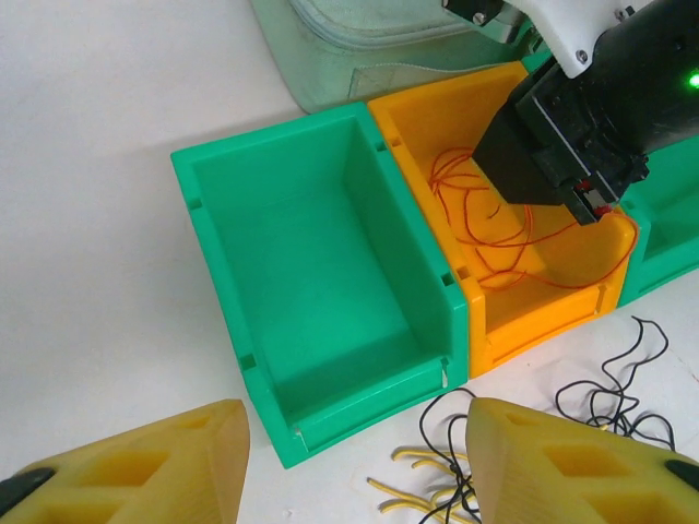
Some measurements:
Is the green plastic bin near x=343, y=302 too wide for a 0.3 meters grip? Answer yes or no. No
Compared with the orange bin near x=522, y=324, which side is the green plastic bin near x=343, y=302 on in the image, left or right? Left
